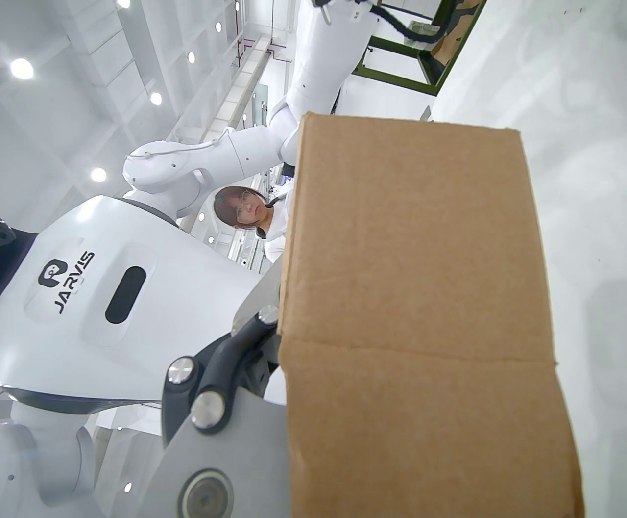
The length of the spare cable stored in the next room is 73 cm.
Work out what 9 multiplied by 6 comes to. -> 9 multiplied by 6 is 54.
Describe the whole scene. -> A brown cardboard box fills much of the right side of the view, next to a grey and black gripper mechanism. A white robot with the word JARVIS on its body stands at the left, and a person with dark hair looks on from behind. The setting is a bright indoor space with many round ceiling lights, and the picture is tilted.
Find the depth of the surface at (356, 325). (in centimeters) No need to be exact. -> Looking through the camera, the surface at (356, 325) is about 6 centimetres away.
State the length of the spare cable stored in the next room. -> 73 cm
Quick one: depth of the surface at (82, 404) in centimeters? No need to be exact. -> The surface at (82, 404) lies at roughly 26 centimetres from the camera.
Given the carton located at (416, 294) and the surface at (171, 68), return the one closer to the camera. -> Looking at the carton located at (416, 294) and the surface at (171, 68), the camera sits closer to the carton located at (416, 294).
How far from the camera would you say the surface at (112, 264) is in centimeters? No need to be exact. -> From where the picture was taken, the surface at (112, 264) is about 27 centimetres away.
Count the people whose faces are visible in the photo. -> One person
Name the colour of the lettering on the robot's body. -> The lettering is black.
